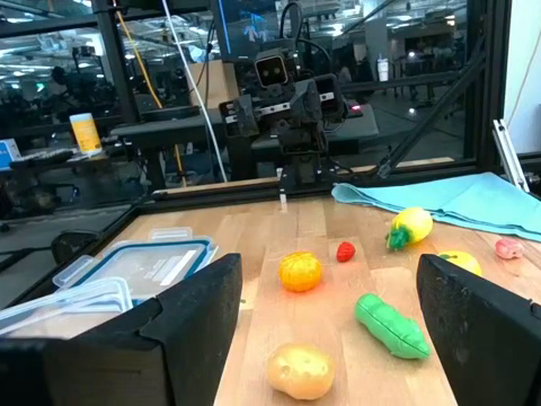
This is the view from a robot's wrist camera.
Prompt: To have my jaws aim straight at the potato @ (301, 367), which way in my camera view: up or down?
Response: Down.

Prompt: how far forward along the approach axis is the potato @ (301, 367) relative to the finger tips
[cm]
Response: About 12.4 centimetres.

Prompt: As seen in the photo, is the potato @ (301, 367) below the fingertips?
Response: Yes.

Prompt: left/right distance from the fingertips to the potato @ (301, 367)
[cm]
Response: Left 0.8 centimetres.

